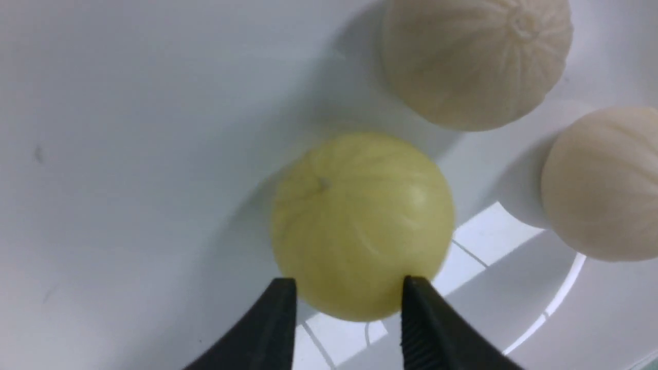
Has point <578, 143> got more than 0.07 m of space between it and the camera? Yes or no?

Yes.

